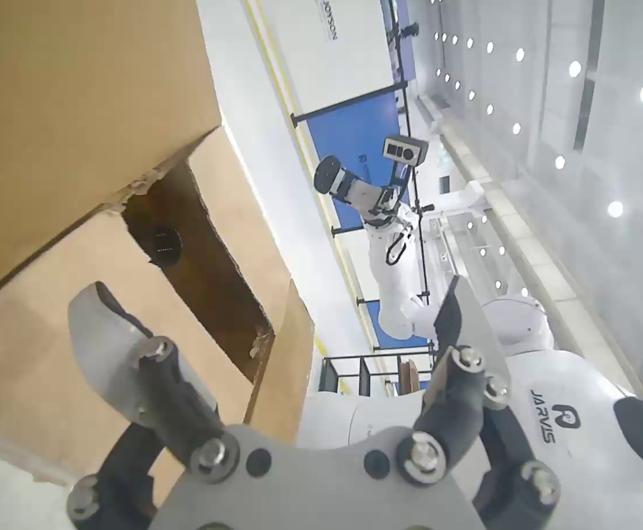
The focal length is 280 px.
Along the viewing direction, how far away is the surface at x=110, y=262? -> The camera is 0.16 m from the surface at x=110, y=262.
how far apart the surface at x=472, y=185 and the cardboard at x=82, y=103 -> Roughly 7.11 m.
From where this photo was taken, how far away is the cardboard at x=82, y=103? -> Roughly 0.14 m.
The surface at x=290, y=224 — depth? -> Around 2.61 m.
Range to the surface at x=486, y=218? -> 6.13 m, roughly.
